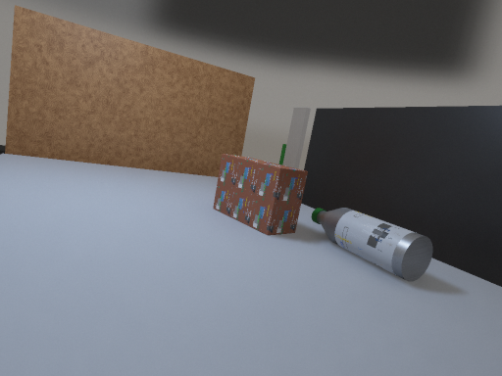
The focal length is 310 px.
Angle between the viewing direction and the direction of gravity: 82 degrees
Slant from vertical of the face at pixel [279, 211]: 0 degrees
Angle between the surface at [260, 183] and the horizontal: 90 degrees
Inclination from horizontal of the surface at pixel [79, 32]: 90 degrees
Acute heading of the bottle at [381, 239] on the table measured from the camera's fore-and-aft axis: 30 degrees
